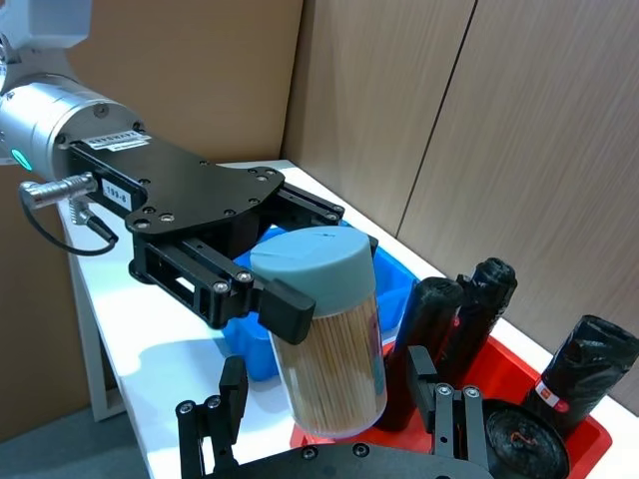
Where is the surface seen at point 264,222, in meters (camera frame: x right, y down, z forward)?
(-0.027, -0.009, 0.199)

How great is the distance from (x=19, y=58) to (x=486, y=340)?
1.422 ft

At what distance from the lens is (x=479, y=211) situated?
1.923 ft

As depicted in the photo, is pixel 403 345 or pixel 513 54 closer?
pixel 403 345

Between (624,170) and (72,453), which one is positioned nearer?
(624,170)

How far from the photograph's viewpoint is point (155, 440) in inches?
13.12

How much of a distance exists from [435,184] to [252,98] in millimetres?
446

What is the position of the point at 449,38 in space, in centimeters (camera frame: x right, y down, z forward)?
(19.5, -29.7, 57.4)

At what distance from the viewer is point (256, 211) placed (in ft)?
0.596

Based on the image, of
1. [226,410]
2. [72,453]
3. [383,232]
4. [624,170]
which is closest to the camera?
[226,410]

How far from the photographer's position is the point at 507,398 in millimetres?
409

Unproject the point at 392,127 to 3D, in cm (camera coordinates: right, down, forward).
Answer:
(13.2, -19.8, 68.7)

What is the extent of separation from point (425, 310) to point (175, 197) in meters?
0.219

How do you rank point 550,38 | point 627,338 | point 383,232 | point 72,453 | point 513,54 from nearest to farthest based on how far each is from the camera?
point 627,338 < point 550,38 < point 513,54 < point 383,232 < point 72,453

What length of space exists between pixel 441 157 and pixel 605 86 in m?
0.227

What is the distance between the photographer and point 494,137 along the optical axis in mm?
549

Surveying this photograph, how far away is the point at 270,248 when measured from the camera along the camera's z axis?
16.4cm

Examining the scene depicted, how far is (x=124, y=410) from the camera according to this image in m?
0.998

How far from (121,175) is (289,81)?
2.529 ft

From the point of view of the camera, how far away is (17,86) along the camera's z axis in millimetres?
208

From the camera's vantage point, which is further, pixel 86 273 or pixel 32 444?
pixel 32 444

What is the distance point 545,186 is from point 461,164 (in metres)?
0.127

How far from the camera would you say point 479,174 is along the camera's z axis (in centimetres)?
57.6
